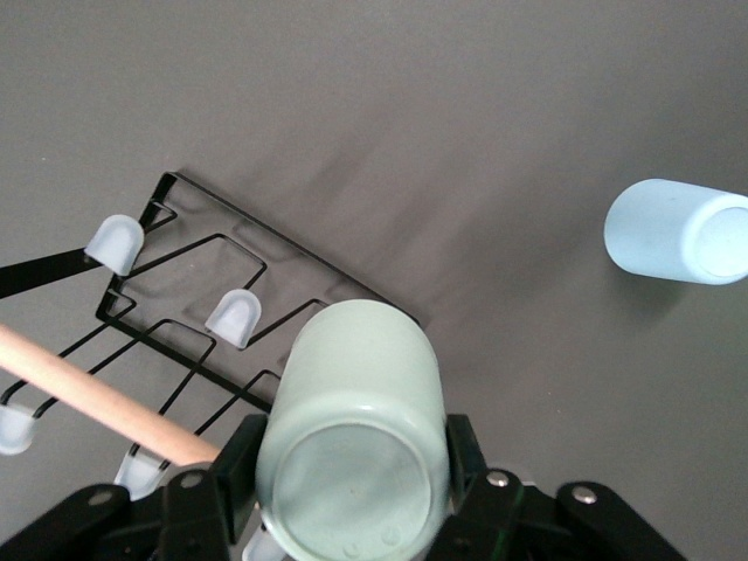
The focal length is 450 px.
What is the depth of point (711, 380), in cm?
38.9
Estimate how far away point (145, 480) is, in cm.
21.5
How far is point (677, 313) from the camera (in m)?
0.375
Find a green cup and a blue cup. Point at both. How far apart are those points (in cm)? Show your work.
Green cup: pixel (357, 437), depth ≈ 12.4 cm
Blue cup: pixel (679, 229), depth ≈ 28.3 cm
Gap across the image ≈ 21.0 cm
Depth gap = 28.3 − 12.4 = 15.9 cm
Total distance = √(gap across the image² + depth gap²) = √(21.0² + 15.9²) = 26.3 cm
